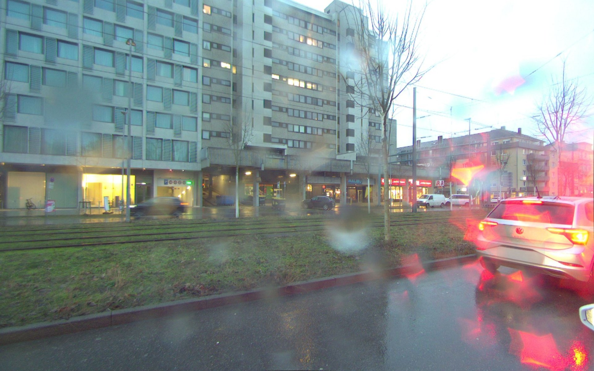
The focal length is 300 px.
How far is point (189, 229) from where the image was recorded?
1017 cm

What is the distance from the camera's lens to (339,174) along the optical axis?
158 ft

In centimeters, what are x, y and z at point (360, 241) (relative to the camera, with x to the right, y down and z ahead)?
(162, 136, 805)

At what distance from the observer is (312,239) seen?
27.7 ft

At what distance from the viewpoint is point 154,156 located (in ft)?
112

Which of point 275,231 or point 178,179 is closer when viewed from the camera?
point 275,231

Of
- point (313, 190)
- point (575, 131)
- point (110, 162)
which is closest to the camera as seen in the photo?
point (575, 131)

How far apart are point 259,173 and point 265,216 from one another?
23.9 metres

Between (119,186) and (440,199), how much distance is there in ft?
145

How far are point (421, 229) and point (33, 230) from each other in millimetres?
12787

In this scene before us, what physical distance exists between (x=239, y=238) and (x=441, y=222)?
9307 mm

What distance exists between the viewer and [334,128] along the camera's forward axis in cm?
6135

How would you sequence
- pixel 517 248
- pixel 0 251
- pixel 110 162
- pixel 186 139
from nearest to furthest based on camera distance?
pixel 517 248 < pixel 0 251 < pixel 110 162 < pixel 186 139

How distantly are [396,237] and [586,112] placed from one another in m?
10.2

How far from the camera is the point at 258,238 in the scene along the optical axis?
8.30m

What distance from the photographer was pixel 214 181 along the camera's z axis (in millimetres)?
57211

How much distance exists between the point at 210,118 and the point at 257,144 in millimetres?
9220

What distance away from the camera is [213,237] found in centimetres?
818

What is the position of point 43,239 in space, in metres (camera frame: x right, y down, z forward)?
(-6.56, 1.27, 7.81)

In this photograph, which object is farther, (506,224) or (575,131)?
(575,131)

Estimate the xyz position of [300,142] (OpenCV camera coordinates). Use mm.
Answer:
(249, -8259, 57421)

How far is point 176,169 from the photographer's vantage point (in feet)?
121

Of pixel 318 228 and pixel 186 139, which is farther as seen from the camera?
pixel 186 139
